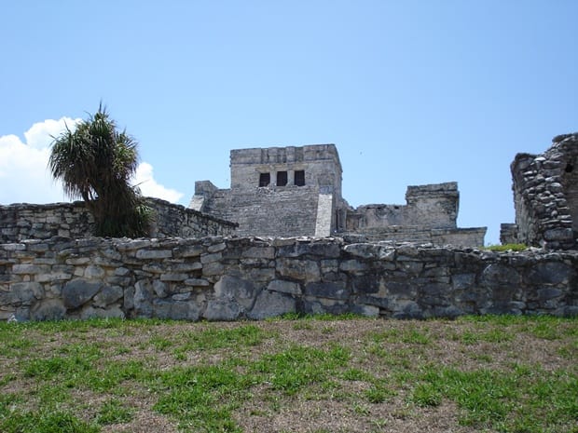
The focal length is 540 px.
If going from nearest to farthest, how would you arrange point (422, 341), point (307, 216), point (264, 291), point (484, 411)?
point (484, 411), point (422, 341), point (264, 291), point (307, 216)

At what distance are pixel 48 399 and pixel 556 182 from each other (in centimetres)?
822

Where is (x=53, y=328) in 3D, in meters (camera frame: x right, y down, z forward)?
(-2.74, 1.30, 6.33)

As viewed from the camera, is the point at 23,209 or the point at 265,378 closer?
the point at 265,378

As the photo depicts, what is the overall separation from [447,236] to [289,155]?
40.2 ft

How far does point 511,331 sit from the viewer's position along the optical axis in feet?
18.6

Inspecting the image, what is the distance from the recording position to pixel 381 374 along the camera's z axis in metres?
4.57

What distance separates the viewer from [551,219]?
8.73 metres

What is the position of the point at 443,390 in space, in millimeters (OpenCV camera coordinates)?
(1194, 1349, 4199)

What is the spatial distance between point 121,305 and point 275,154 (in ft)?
76.9

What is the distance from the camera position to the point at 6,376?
15.5 ft

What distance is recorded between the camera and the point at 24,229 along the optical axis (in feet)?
34.6

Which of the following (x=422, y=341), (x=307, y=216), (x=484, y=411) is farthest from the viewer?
(x=307, y=216)

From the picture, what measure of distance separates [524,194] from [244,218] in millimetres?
17146

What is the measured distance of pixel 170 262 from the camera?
6926mm

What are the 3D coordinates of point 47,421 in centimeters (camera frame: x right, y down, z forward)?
(-171, 145, 383)

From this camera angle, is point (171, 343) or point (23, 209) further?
point (23, 209)

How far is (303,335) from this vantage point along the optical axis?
221 inches

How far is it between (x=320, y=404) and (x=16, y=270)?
4.95 m

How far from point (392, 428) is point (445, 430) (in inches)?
13.7

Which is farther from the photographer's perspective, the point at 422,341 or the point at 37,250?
the point at 37,250

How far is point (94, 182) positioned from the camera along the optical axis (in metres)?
10.2

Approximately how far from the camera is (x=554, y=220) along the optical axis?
28.4 feet
